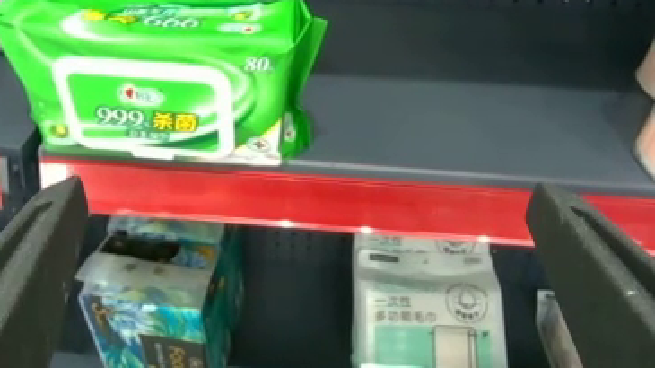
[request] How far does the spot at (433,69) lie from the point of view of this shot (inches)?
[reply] The spot at (433,69) sits about 21 inches away.
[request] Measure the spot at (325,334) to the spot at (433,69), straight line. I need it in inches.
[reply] Best guess: 15 inches.
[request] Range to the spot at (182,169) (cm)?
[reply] It's roughly 41 centimeters from the lens.
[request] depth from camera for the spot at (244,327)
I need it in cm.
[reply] It's about 76 centimeters away.
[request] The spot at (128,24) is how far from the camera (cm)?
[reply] About 36 centimeters from the camera.
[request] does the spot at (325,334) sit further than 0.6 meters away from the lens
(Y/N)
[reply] Y
